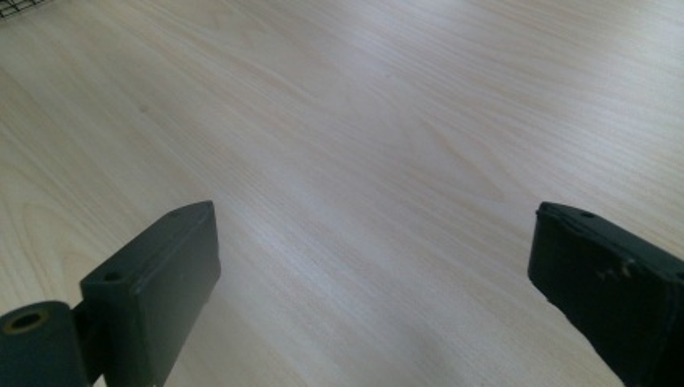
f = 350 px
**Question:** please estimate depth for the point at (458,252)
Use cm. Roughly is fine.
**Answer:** 17

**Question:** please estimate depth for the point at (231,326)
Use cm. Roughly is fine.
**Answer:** 15

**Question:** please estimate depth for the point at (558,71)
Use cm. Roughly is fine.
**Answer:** 25

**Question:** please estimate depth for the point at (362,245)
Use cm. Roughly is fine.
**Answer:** 17

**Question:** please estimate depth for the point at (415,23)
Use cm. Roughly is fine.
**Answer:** 28

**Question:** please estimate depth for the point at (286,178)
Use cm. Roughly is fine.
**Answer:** 19

